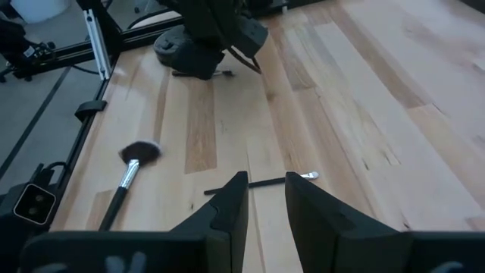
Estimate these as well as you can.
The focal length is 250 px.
the brush handle near x=118, y=198 camera depth - 32cm
lens-to-silver ferrule near x=133, y=164 distance - 36cm
gripper centering move for the brush handle near x=118, y=198 - Left 18cm / down 13cm
the silver ferrule near x=133, y=164 horizontal offset from tool tip - Left 17cm
